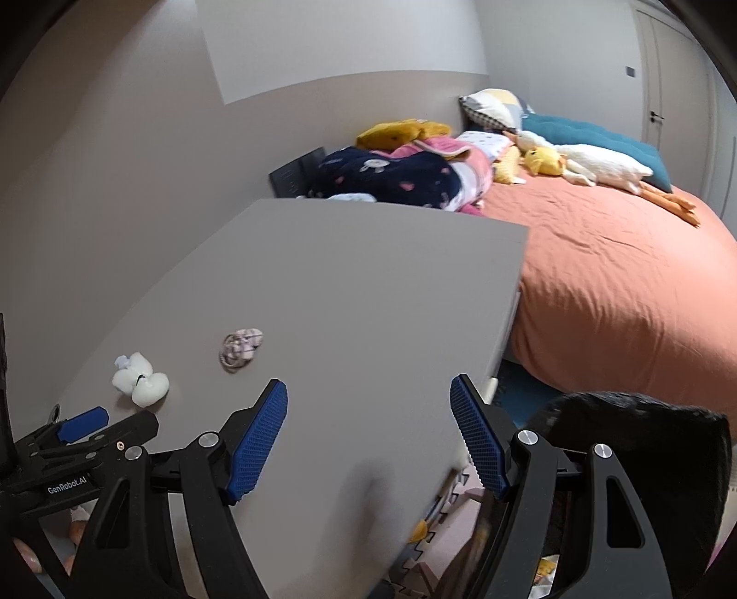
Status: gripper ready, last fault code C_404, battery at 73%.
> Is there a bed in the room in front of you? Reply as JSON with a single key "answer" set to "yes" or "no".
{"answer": "yes"}
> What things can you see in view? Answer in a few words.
Table, hair tie, small white item, bed, plush toys, trash bin, door
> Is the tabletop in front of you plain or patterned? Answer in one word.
Plain
> How much further away from here is the spot at pixel (444,220) than the spot at pixel (288,510)?
roughly 183 millimeters
> I'm wondering how far the table located at (369,277) is from the spot at pixel (496,126).
roughly 1627 millimeters
> Tell me the distance from the viewpoint to the table located at (369,277).
roughly 269 millimeters
> More than 2000 millimeters between the camera and the spot at pixel (446,114)? (yes/no)
no
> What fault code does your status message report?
The last fault code reported is C_404.
